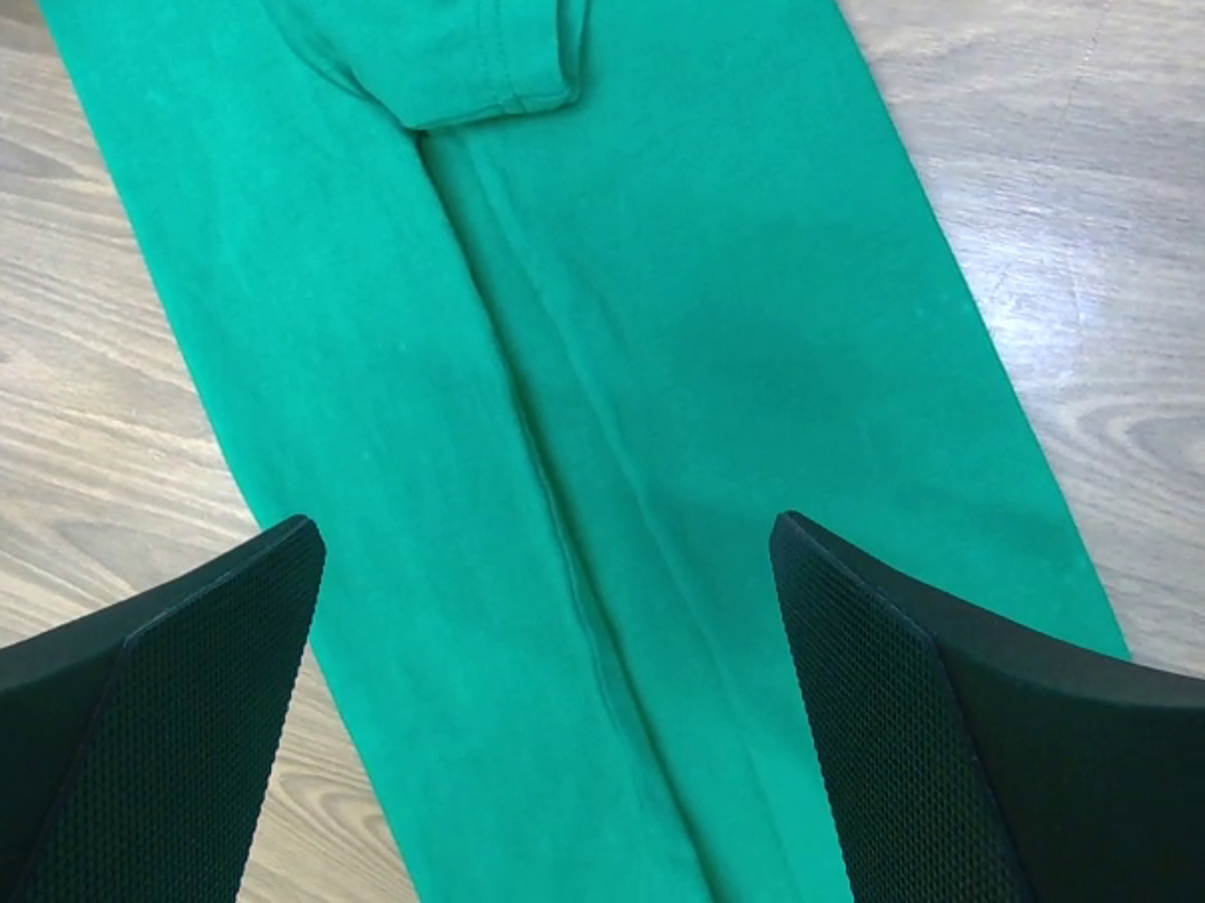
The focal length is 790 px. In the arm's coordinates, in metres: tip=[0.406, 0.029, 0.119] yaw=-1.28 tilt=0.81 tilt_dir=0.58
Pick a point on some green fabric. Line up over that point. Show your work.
Green fabric: pixel (541, 349)
Spot straight below the gripper: (647, 458)
Gap right in the picture: about -0.034 m
Gap up in the picture: about 0.033 m
Picture right, in the arm's axes = (cos(yaw), sin(yaw)) = (cos(-1.28), sin(-1.28)) = (0.287, -0.958)
Picture up, in the arm's axes = (-sin(yaw), cos(yaw)) = (0.958, 0.287)
Move = gap right * picture right + gap up * picture up = -0.034 * (0.287, -0.958) + 0.033 * (0.958, 0.287) = (0.022, 0.042) m
New position = tip + move = (0.406, 0.029) + (0.022, 0.042) = (0.428, 0.071) m
Distance to move = sqrt(0.022^2 + 0.042^2) = 0.047 m
Lined up before moving (within 0.02 m)? 0.047 >= 0.02, so no
